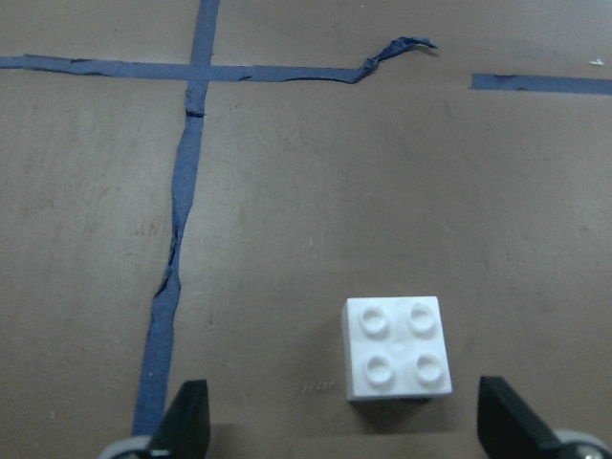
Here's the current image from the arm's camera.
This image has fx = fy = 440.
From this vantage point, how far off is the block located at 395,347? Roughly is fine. around 6 inches
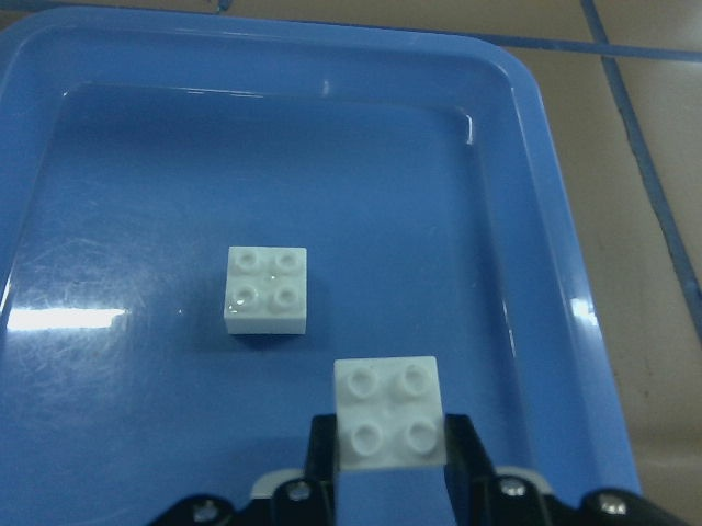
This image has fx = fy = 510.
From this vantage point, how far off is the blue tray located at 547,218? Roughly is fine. around 9 inches
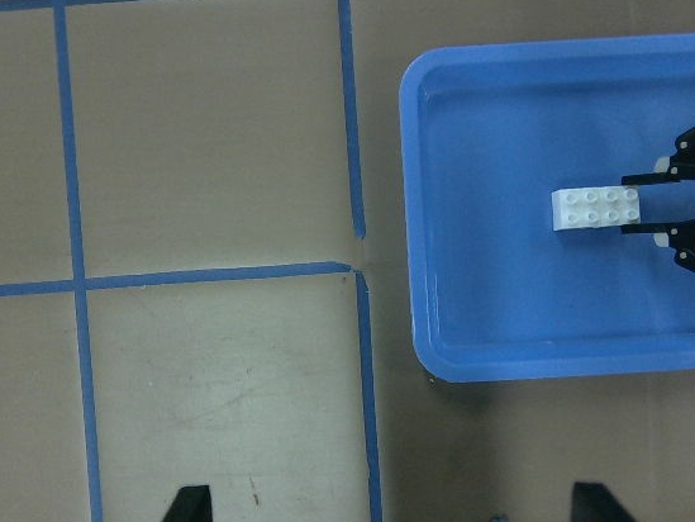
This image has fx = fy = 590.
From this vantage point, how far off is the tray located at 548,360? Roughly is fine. around 18 inches
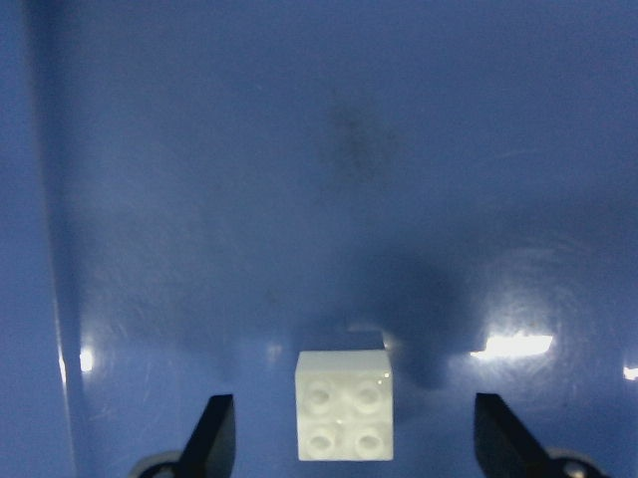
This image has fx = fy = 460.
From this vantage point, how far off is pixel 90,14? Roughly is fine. around 6 inches
